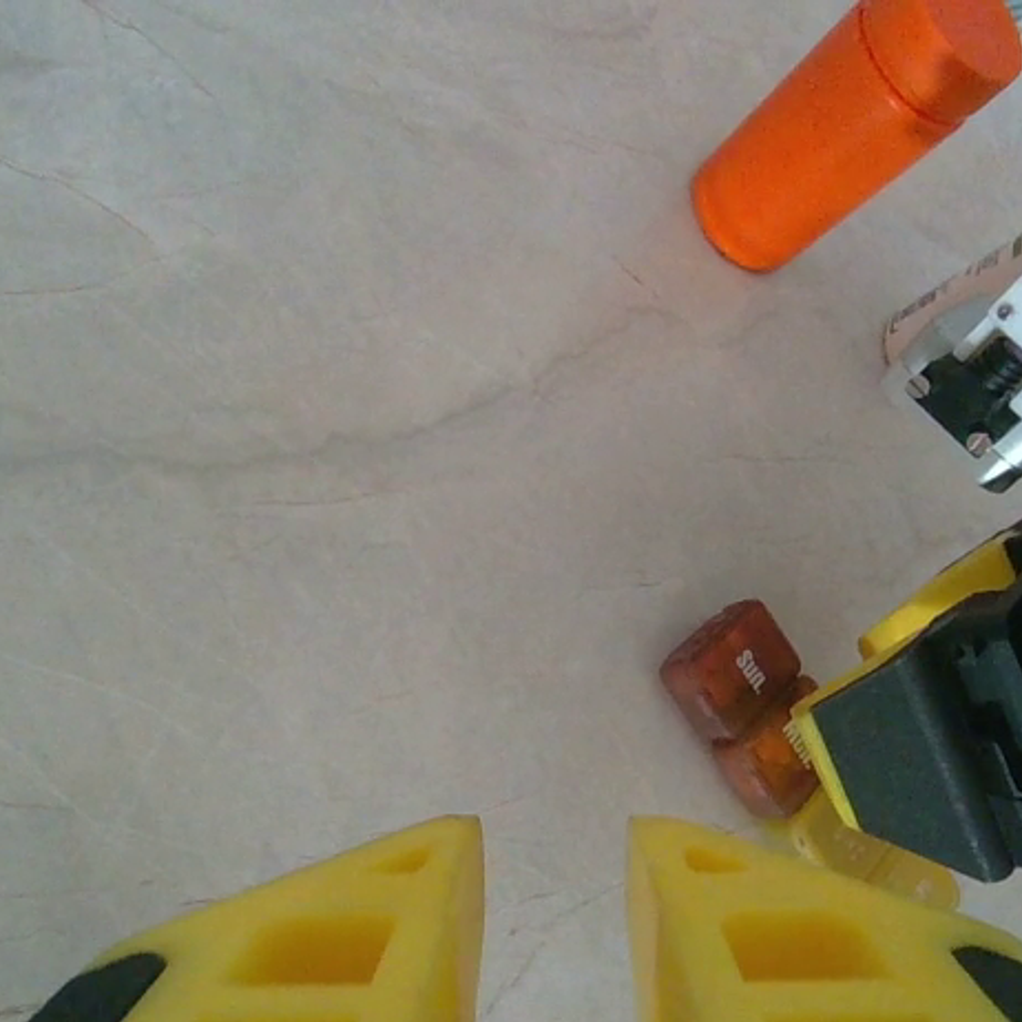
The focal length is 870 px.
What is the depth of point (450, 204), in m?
0.286
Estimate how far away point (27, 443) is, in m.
0.207
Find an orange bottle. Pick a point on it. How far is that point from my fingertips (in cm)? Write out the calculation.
Where the fingertips would meet: at (556, 862), depth ~ 9.3 cm
Orange bottle: at (850, 122), depth ~ 27.8 cm
Forward = object depth - fingertip depth = 27.8 - 9.3 = 18.5 cm
Right of the fingertips ~ 9.6 cm
Down from the fingertips ~ -16.8 cm
Straight-line distance = sqrt(forward**2 + right**2 + down**2) = sqrt(18.5**2 + 9.6**2 + (-16.8)**2) = 26.8 cm
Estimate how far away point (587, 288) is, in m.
0.303
